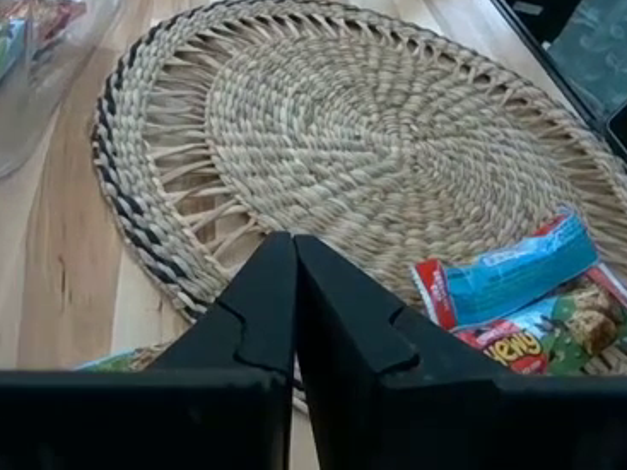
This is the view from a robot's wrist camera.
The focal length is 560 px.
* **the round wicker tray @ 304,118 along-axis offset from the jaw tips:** 247 mm.
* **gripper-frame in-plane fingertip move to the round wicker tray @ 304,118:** Right by 24 mm, down by 36 mm.
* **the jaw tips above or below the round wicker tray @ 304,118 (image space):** Below.
